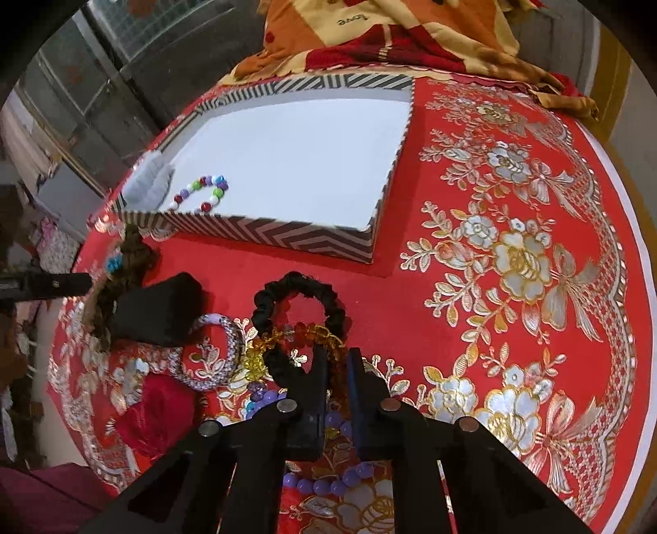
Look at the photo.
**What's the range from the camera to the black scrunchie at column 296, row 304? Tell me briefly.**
Close to 157 mm.

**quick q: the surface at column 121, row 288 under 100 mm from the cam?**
No

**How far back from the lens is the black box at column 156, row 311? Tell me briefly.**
Looks like 141 mm.

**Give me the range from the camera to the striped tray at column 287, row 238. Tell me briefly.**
Close to 153 mm.

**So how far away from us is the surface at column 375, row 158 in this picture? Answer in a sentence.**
That's 190 mm.

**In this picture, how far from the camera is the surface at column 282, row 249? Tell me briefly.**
Depth: 175 mm.

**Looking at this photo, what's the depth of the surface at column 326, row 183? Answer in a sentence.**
It's about 188 mm away.

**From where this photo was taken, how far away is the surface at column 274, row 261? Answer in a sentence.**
The surface at column 274, row 261 sits about 173 mm away.

